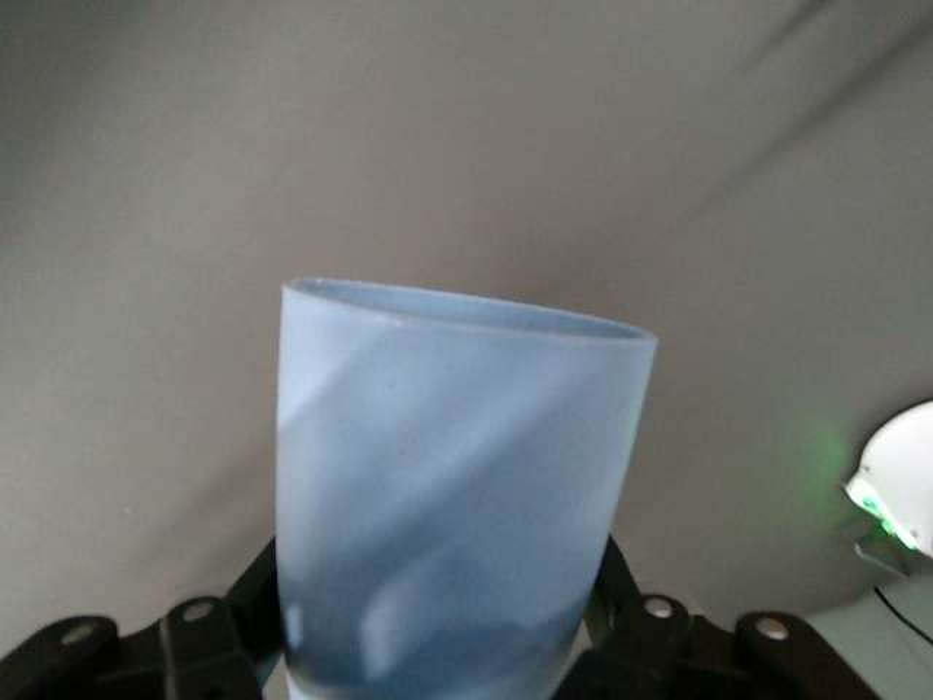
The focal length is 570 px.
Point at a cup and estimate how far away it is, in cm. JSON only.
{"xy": [455, 429], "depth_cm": 8.9}
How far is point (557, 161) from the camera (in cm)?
46.4
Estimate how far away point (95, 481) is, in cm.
72.6
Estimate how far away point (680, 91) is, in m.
0.429
